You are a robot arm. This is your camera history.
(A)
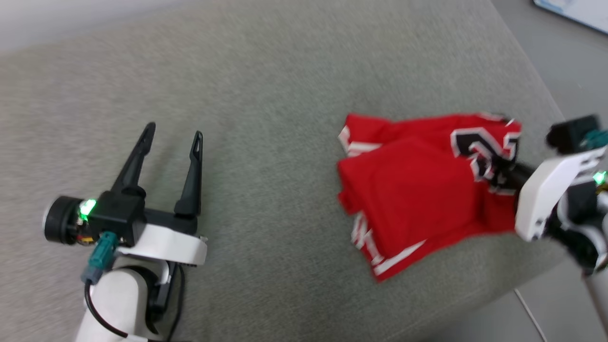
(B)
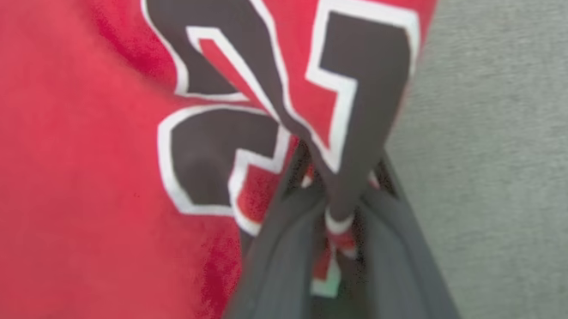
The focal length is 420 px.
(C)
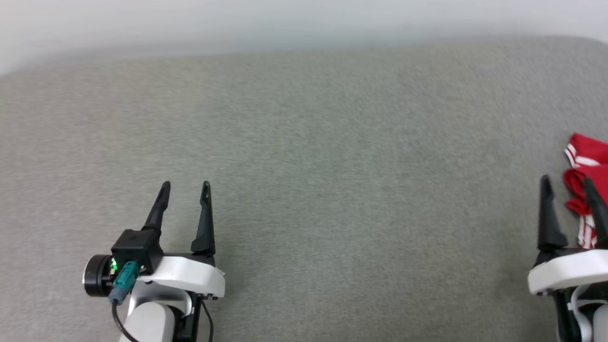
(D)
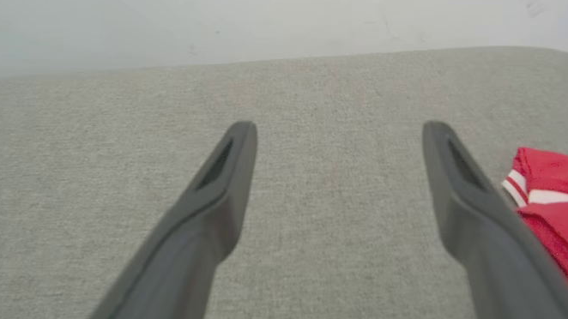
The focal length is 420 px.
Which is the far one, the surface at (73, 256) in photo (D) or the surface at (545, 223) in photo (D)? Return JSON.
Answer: {"answer": "surface at (73, 256) in photo (D)"}
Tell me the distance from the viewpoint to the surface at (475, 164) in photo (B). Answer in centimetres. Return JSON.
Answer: {"answer_cm": 16.6}
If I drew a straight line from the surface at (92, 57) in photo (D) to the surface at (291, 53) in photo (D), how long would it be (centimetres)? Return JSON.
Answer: {"answer_cm": 27.7}
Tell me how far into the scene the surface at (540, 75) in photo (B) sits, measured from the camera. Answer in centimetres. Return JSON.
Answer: {"answer_cm": 16.6}
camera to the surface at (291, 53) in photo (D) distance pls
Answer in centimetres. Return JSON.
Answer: {"answer_cm": 59.2}
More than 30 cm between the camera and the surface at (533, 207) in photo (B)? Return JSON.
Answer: {"answer": false}
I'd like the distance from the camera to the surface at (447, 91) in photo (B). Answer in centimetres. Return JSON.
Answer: {"answer_cm": 16.9}
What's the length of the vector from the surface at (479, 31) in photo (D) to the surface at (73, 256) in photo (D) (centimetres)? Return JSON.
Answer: {"answer_cm": 55.3}
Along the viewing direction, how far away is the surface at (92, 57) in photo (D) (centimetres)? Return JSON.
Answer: {"answer_cm": 60.6}
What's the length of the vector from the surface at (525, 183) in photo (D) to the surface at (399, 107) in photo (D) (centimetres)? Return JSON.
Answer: {"answer_cm": 11.5}
